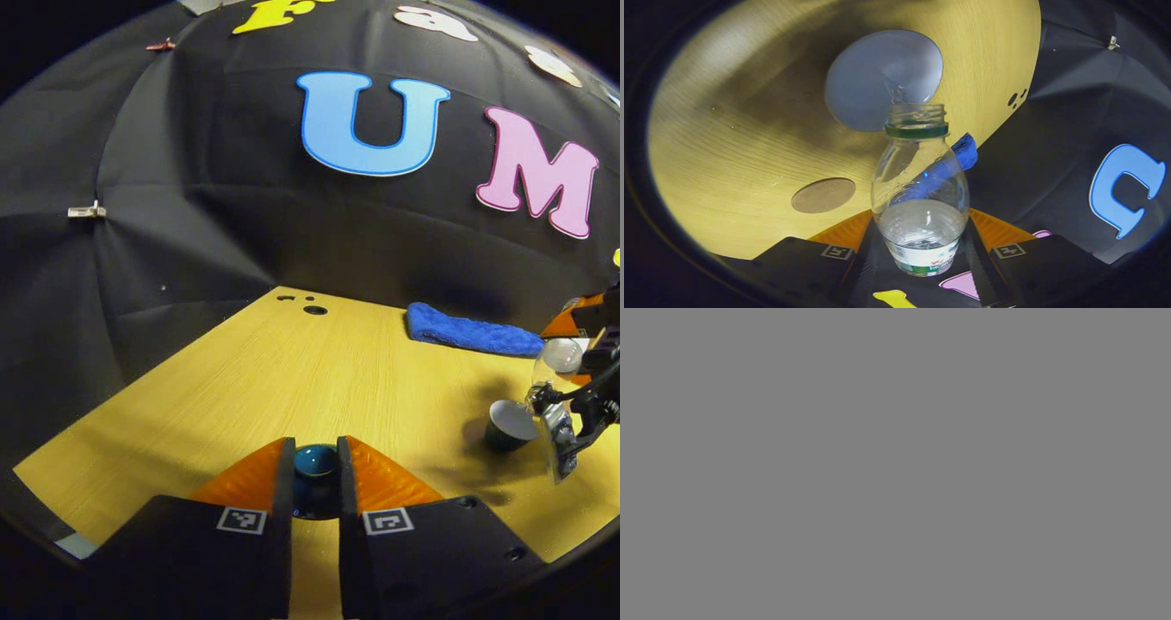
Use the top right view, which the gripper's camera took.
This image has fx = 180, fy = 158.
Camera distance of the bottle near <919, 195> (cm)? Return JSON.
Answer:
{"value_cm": 9.6}
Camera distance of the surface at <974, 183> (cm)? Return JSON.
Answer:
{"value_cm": 44.5}
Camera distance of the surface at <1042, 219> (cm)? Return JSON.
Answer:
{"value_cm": 27.5}
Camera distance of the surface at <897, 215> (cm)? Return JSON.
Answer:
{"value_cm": 10.0}
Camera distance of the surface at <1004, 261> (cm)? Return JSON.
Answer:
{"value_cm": 5.4}
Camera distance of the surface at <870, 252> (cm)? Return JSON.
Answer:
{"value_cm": 9.3}
